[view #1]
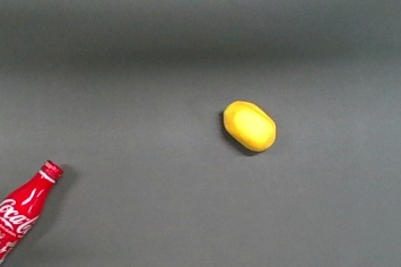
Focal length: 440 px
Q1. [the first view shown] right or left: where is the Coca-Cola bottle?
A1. left

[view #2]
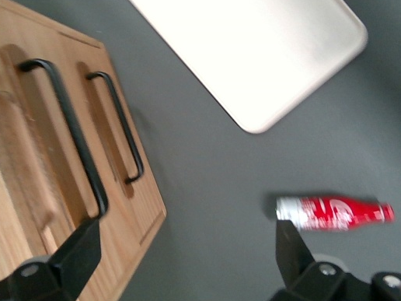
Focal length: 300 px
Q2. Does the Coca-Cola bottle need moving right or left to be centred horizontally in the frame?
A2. left

